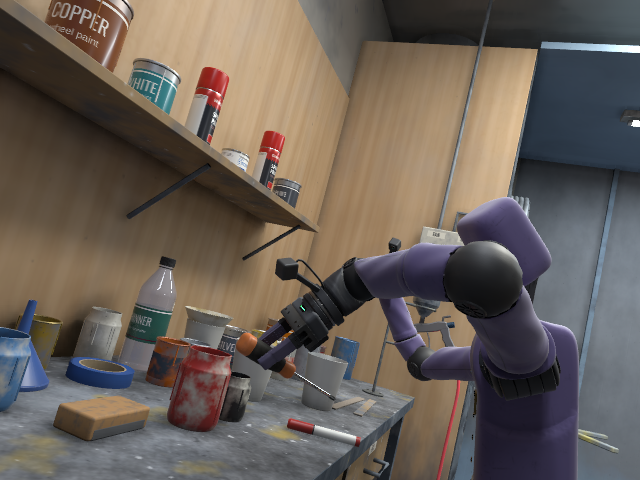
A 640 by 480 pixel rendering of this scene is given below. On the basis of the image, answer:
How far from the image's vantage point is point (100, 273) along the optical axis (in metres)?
1.018

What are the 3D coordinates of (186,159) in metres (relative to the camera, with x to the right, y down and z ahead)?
(-0.289, -0.174, 1.034)

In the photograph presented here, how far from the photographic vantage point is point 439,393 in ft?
6.013

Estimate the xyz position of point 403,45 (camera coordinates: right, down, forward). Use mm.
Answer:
(382, -891, 2187)

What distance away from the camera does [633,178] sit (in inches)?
113.91

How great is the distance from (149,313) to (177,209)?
1.017 ft

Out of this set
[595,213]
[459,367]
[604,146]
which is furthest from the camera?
[595,213]

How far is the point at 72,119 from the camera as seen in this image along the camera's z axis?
2.896 ft

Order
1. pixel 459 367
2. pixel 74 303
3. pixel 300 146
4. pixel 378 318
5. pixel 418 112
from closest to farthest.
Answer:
1. pixel 74 303
2. pixel 459 367
3. pixel 300 146
4. pixel 378 318
5. pixel 418 112

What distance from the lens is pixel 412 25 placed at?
2543mm

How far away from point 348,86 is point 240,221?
3.350 feet

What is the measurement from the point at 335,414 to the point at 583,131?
2.257 m

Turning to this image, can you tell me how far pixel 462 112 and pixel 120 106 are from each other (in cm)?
159.7

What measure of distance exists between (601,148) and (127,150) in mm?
2646

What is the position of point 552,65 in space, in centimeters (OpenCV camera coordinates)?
(101.0, -75.8, 207.5)

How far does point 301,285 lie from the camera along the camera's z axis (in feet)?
6.887

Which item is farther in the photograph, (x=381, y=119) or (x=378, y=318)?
(x=381, y=119)

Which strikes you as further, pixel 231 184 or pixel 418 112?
pixel 418 112

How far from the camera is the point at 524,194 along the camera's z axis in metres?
3.070

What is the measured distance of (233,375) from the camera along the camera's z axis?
2.843 ft

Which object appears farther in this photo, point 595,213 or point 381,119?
point 595,213

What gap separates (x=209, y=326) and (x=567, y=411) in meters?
0.778

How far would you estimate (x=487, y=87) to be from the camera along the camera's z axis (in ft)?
6.638
